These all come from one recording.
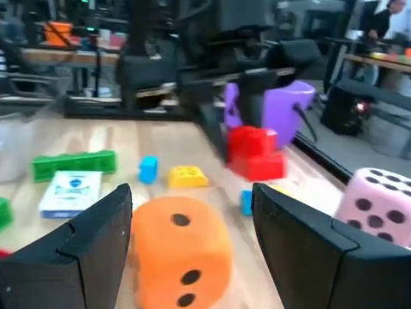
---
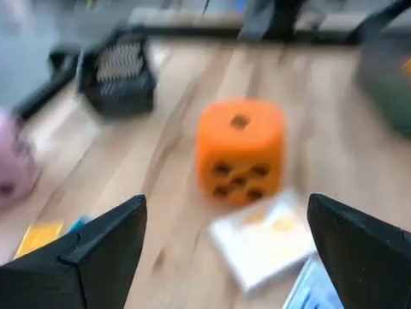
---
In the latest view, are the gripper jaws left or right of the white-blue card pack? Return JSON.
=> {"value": "left"}
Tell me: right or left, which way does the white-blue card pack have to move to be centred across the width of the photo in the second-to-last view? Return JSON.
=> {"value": "right"}
